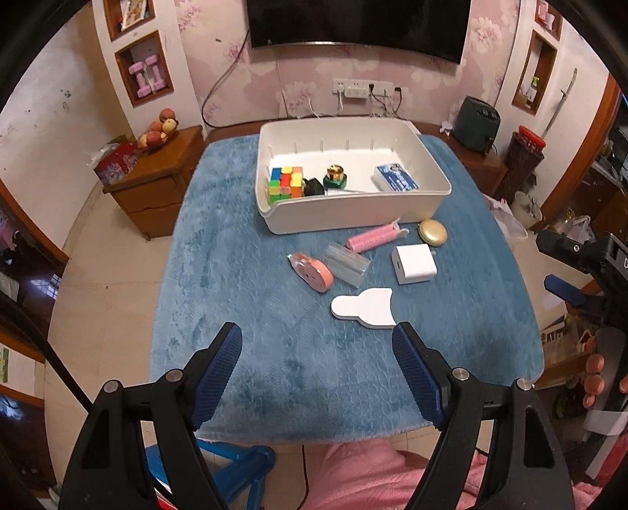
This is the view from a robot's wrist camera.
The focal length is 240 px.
the spot at pixel <176, 89> further than 40 cm from cam
Return a boolean. true
How far away does the spot at pixel <379, 145> sit from the point where this was shot? Use a full sentence. The estimated depth of the spot at pixel <379, 145> from the camera is 50.4 cm.
Let me check the distance from the spot at pixel <379, 145> to the spot at pixel <318, 309>. Reply in plain English. Straight-line distance, the spot at pixel <379, 145> to the spot at pixel <318, 309>: 40.7 cm.
Ranking the spot at pixel <318, 309> and the spot at pixel <460, 142> by distance from the camera, which comes out farther? Use a full sentence. Out of the spot at pixel <318, 309> and the spot at pixel <460, 142>, the one further from the camera is the spot at pixel <460, 142>.
Tell me the distance between the camera and the spot at pixel <339, 250>. Use a full sentence. The camera sees the spot at pixel <339, 250> at a depth of 34.9 cm.
Compared with the spot at pixel <327, 129>, is the spot at pixel <291, 354> closer to the camera? Return a boolean. true
